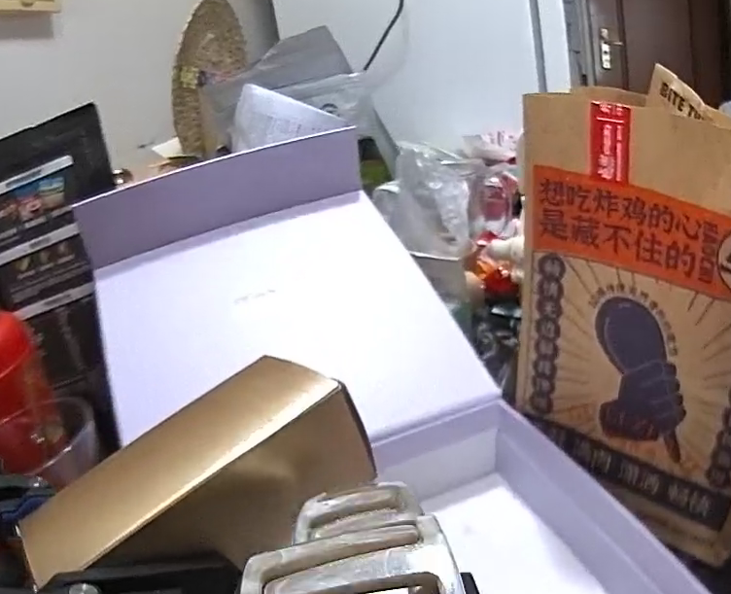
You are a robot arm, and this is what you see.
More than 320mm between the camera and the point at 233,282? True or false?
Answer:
true
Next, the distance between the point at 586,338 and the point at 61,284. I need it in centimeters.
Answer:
Estimated: 38cm.
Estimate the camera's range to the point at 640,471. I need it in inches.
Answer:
12in.
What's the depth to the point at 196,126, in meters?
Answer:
Its depth is about 0.70m.
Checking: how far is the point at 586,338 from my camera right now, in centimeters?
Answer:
Approximately 30cm.
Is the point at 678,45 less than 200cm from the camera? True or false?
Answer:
false
